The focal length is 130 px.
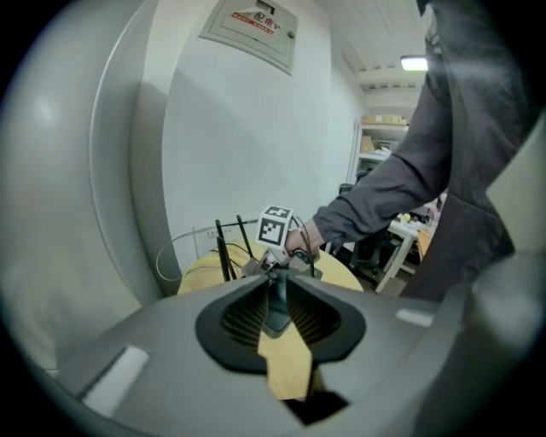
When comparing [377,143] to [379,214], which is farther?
[377,143]

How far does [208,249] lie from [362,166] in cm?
208.6

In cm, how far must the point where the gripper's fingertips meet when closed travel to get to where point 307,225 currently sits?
17.5

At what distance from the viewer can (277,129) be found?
0.569 meters

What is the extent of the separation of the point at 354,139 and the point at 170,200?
75.38 inches

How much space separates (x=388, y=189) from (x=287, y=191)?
0.587 metres

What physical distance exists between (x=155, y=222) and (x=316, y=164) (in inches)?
38.98

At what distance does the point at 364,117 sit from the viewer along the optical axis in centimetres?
110.5

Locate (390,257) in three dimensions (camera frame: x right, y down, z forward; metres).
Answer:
(1.218, 0.408, 1.038)

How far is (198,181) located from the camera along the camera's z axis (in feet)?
1.429

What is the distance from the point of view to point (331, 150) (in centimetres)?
103.8

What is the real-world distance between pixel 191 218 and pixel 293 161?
60.0 centimetres

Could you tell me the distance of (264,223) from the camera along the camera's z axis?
0.266 metres

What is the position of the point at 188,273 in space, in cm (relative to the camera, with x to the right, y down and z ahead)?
(-28.1, 18.3, 36.1)

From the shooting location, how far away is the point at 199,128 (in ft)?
1.210

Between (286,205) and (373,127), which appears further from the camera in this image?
(373,127)

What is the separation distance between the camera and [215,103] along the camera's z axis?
36.3 centimetres

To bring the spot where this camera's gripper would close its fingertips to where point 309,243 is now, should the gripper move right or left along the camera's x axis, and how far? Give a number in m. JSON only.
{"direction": "right", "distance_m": 0.069}

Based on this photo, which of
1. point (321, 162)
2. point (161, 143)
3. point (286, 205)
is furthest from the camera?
point (321, 162)

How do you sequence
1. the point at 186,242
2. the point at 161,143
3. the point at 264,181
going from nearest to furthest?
the point at 161,143 < the point at 186,242 < the point at 264,181

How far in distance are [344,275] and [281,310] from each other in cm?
29.2

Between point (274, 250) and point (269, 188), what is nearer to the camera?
point (274, 250)

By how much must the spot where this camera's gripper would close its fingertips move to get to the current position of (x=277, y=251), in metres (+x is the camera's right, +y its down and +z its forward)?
(0.002, 0.017, 0.158)

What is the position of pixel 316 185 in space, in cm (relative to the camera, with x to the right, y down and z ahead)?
(33.5, -25.1, 94.4)

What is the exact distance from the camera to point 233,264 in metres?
0.437

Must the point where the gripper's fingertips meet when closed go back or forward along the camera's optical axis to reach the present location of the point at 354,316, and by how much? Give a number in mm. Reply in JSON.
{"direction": "back", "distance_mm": 60}

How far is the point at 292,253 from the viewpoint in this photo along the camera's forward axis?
0.921ft
